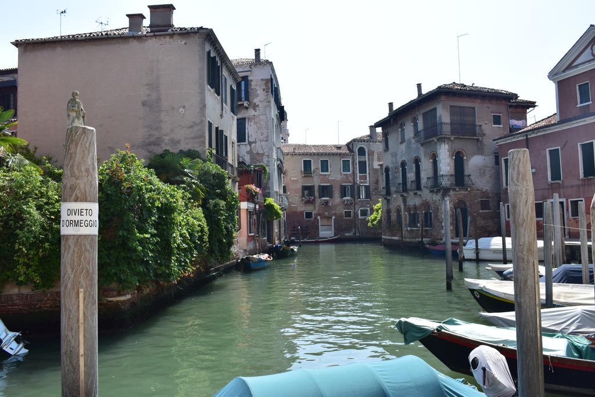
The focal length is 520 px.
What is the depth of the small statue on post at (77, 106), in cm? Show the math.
Opposite edges: (75, 90), (76, 126)
Actual size ≈ 33.7 cm
Size in pixels = √((76 − 75)² + (126 − 90)²) = 36 px
Depth = focal length × actual size ÷ size in pixels = 520 × 33.7 ÷ 36 = 486.8 cm
